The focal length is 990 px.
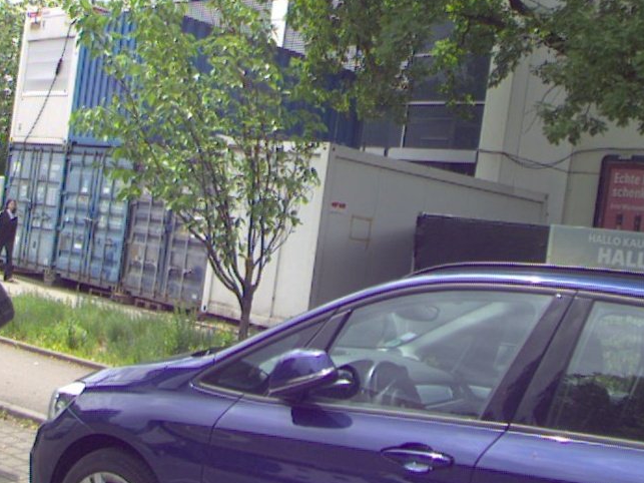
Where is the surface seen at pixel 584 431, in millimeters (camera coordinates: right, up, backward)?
(789, -556, -3094)

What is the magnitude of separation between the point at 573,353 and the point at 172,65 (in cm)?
696

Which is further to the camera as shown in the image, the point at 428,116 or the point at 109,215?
the point at 428,116

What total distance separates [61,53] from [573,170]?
1309 centimetres

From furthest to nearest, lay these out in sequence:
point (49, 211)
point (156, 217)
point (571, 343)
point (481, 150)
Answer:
1. point (481, 150)
2. point (49, 211)
3. point (156, 217)
4. point (571, 343)

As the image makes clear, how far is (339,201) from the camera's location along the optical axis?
49.1ft

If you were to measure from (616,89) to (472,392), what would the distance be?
5794mm

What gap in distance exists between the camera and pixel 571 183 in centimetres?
2574

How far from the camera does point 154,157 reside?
9.50m

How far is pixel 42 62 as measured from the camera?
68.3 ft

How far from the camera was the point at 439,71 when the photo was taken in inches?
916

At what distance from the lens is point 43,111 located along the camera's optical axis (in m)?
20.5

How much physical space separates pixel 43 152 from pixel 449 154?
9908mm

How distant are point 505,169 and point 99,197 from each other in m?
9.94

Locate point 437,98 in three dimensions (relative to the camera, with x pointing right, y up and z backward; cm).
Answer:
(285, 345, -2534)

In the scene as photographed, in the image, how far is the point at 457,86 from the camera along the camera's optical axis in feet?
75.9

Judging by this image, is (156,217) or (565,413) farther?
(156,217)

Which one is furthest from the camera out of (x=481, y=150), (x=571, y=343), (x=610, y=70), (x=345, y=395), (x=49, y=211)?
(x=481, y=150)

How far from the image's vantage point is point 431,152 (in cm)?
2506

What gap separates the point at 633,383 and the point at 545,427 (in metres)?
1.22

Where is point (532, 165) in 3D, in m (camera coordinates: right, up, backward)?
(5.03, 1.75, -24.58)

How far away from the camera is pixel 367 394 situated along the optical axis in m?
3.69

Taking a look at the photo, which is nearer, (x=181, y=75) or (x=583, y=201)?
(x=181, y=75)
